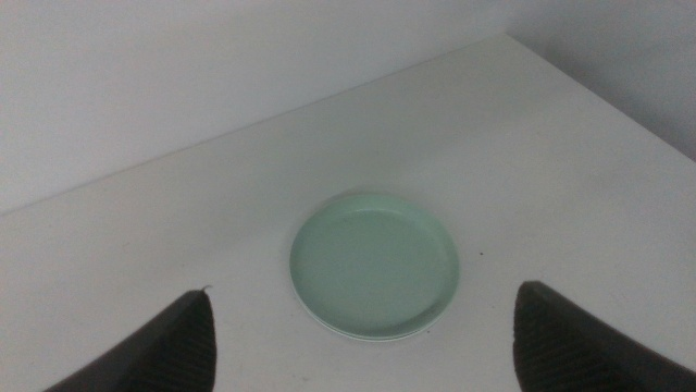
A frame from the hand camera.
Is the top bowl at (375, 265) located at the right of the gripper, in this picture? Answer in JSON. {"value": true}
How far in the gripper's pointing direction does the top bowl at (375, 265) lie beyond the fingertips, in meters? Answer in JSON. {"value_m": 0.393}
